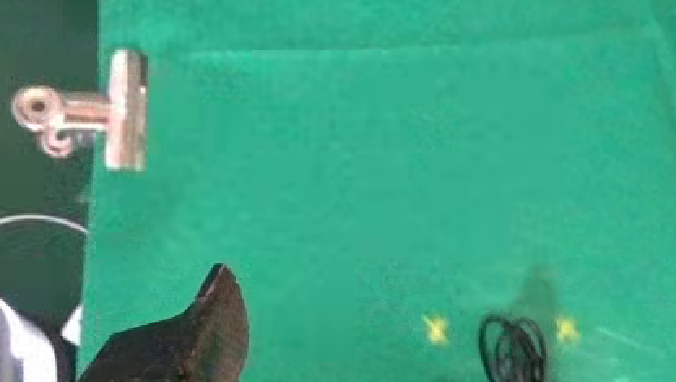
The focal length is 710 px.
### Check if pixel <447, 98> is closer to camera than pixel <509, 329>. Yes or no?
no

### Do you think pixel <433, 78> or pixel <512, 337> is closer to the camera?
pixel <512, 337>

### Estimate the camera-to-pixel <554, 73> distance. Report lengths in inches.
17 inches

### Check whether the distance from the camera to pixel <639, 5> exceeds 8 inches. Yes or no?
yes

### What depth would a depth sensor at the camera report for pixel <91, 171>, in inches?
16 inches

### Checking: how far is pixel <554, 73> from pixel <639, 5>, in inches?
3 inches

